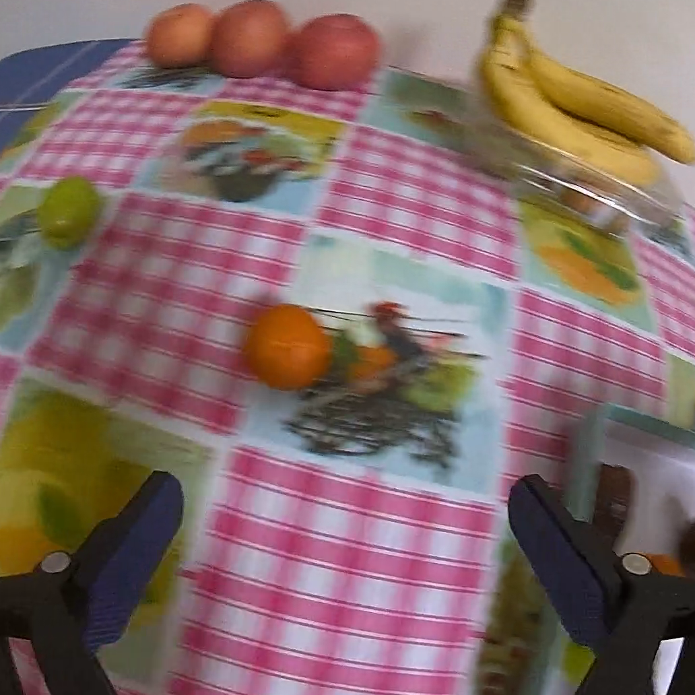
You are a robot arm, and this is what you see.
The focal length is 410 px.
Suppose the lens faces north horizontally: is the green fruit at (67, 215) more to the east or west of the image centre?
west

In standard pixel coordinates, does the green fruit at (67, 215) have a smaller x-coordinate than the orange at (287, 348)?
yes

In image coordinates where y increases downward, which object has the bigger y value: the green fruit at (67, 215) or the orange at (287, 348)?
the orange

